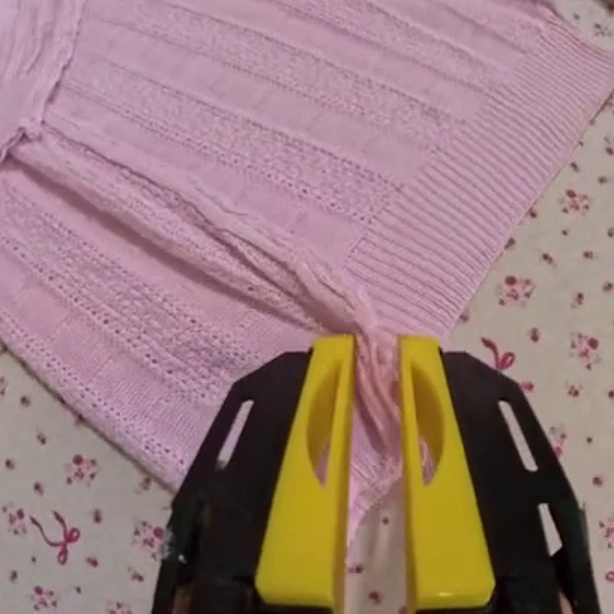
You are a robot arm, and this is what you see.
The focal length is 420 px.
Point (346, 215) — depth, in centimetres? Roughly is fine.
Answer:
I'd say 22cm.
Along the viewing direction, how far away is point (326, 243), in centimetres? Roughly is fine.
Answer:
Estimated at 21cm.
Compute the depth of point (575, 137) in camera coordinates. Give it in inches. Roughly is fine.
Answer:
9in, roughly.
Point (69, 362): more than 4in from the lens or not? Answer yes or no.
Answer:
Yes
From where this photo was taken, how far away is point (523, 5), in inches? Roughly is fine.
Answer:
Maybe 9in.
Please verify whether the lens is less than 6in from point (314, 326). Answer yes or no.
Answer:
No
